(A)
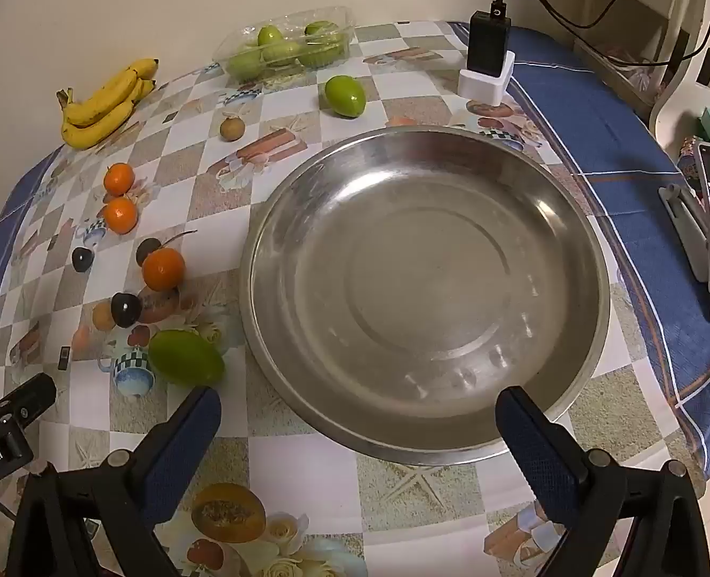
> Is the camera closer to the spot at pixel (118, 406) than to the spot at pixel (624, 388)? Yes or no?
no
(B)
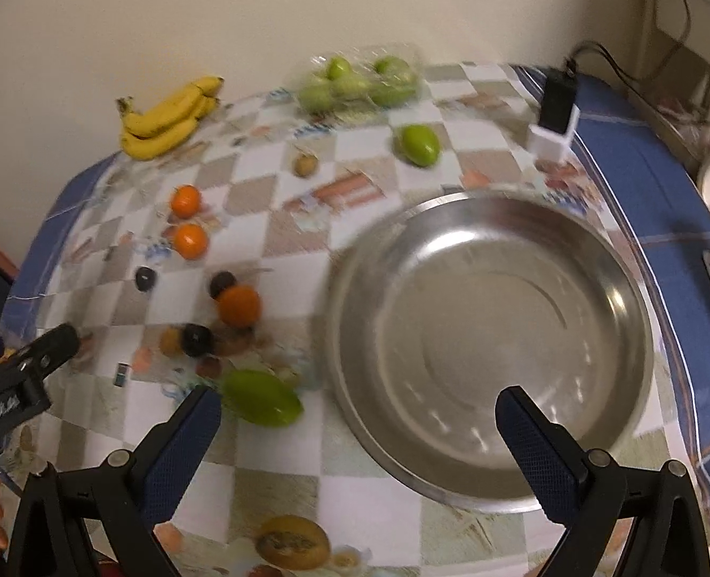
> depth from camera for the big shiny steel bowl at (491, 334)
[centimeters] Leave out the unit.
22.3
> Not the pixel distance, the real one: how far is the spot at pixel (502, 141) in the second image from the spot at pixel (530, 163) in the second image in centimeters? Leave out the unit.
4.6
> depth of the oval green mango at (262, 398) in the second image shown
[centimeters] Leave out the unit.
20.2
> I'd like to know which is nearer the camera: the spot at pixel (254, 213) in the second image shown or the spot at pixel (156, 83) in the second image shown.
spot at pixel (254, 213) in the second image shown
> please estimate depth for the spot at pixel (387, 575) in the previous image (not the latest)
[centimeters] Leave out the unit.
12.9
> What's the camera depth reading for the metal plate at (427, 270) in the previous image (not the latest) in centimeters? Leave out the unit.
21.8
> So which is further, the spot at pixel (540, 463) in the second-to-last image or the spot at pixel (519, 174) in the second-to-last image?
spot at pixel (519, 174) in the second-to-last image
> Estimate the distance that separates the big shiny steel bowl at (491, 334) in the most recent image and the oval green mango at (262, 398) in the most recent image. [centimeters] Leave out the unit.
16.7
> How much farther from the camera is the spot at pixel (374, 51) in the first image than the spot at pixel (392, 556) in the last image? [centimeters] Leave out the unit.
21.5
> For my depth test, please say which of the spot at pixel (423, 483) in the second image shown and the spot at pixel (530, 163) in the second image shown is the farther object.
spot at pixel (530, 163) in the second image shown
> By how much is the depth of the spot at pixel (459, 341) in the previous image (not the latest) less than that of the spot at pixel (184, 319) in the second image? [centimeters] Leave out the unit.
8.8
